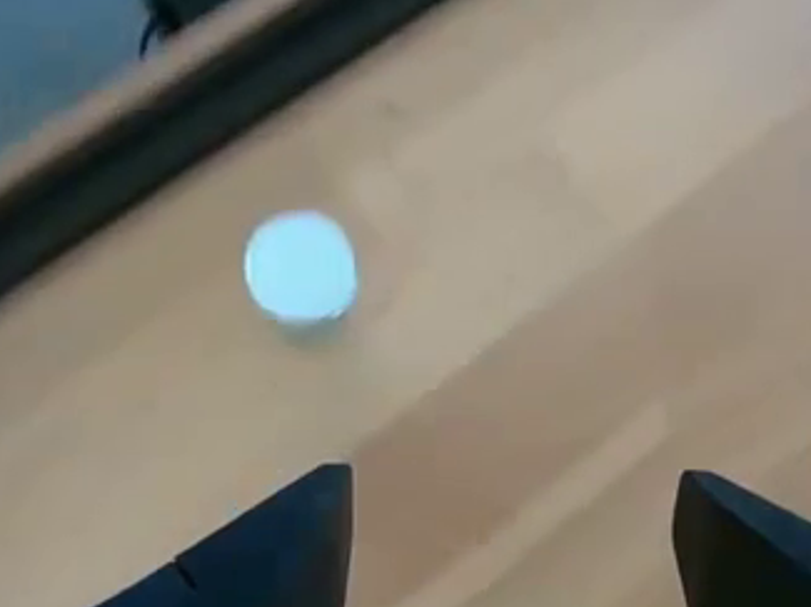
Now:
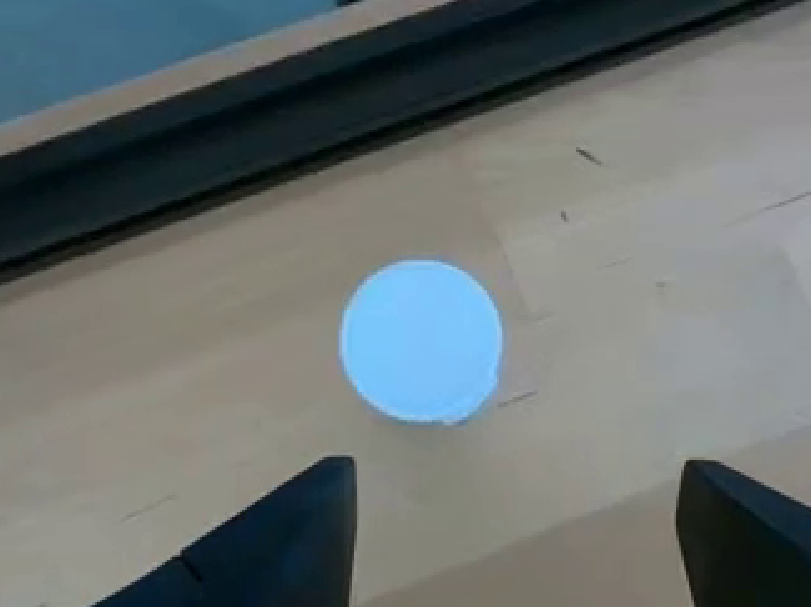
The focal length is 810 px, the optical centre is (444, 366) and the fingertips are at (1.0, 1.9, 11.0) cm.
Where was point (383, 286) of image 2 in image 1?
[267, 239]
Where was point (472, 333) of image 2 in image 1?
[335, 260]
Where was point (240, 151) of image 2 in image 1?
[136, 169]
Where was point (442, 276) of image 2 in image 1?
[307, 221]
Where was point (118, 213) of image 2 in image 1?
[54, 240]
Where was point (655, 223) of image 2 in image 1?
[454, 144]
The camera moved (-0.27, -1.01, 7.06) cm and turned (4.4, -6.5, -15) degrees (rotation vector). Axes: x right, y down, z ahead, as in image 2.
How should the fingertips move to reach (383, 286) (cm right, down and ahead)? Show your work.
In image 1: (267, 239)
Lens distortion: small
With the camera's turn undone = (267, 239) rotated by (-4.4, 6.5, 15) degrees = (391, 274)
Disparity in y = 274 - 286 = -12 px
Pixels from centre = 274 - 366 = -92 px
Depth = (focal length * move down - pixels from centre * move ahead) / disparity = (810 * (-1.01) - (-92) * 7.06) / (-12) = (-818.1 - (-649.52)) / (-12) = -168.58 / (-12) = 14.0 cm
Right of the camera = (x - centre x) * depth / focal length = (383 - 444) * 14.0 / 810 = -1.1 cm
Down from the camera = (y - centre y) * depth / focal length = (286 - 366) * 14.0 / 810 = -1.4 cm
From the fingertips = (right, down, depth) - fingertips = (-1.1, -1.4, 14.0) - (1.0, 1.9, 11.0) = (-2.1, -3.3, 3.0) cm
Would closing now pinch that exact spot? no
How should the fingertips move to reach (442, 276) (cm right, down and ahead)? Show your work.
In image 1: (307, 221)
Lens distortion: small
With the camera's turn undone = (307, 221) rotated by (-4.4, 6.5, 15) degrees = (433, 267)
Disparity in x = 433 - 442 = -9 px, too small to triangulate
Depth ~ 13.2 cm
Right of the camera = (x - centre x) * depth / focal length = (442 - 444) * 13.2 / 810 = 0.0 cm
Down from the camera = (y - centre y) * depth / focal length = (276 - 366) * 13.2 / 810 = -1.5 cm
From the fingertips = (right, down, depth) - fingertips = (0.0, -1.5, 13.2) - (1.0, 1.9, 11.0) = (-1.0, -3.4, 2.2) cm
Would closing now pinch that exact spot? no
